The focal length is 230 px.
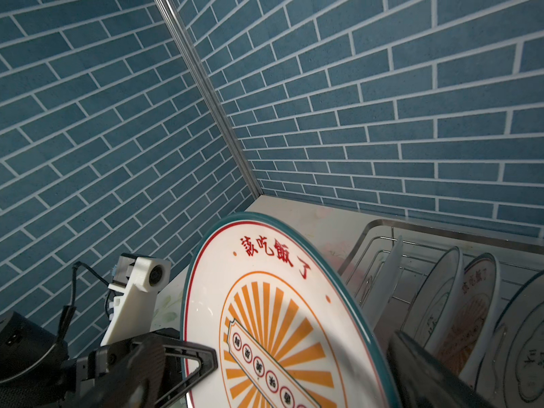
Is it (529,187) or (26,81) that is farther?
(26,81)

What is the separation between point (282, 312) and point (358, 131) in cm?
47.6

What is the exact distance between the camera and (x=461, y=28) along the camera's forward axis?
32.8cm

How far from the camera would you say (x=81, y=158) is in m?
0.59

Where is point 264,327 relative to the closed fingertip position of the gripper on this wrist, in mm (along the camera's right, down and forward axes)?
(-4, 23, 57)

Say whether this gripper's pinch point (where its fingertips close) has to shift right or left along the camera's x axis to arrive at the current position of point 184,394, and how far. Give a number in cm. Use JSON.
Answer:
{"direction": "left", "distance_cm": 7.2}

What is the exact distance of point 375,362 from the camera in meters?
0.08

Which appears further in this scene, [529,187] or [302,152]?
[302,152]

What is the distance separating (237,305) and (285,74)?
532 millimetres

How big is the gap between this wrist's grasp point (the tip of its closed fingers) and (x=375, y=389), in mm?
42

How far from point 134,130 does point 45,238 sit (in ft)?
1.09

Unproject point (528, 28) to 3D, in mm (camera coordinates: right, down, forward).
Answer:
(315, -202, 290)

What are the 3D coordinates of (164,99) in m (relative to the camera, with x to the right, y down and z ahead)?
(-0.325, -0.291, 0.703)

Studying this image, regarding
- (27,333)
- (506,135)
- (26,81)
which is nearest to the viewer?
(27,333)

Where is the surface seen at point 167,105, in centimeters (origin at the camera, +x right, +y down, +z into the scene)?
(-31.8, -28.0, 71.2)

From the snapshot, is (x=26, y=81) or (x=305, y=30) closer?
(x=305, y=30)

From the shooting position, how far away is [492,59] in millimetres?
325

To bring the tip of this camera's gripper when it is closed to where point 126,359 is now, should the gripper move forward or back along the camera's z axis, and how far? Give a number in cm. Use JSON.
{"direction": "back", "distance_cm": 1.7}

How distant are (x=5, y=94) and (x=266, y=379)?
73.2 centimetres

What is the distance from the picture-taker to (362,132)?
513mm

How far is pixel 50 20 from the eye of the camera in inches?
20.90

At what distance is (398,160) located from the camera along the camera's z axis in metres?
0.50

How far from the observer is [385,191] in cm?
56.5

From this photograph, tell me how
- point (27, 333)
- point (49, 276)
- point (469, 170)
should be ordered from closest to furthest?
1. point (27, 333)
2. point (469, 170)
3. point (49, 276)

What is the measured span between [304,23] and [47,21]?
56.6cm

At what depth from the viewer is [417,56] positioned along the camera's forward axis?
0.38m

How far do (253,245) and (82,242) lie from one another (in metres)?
0.67
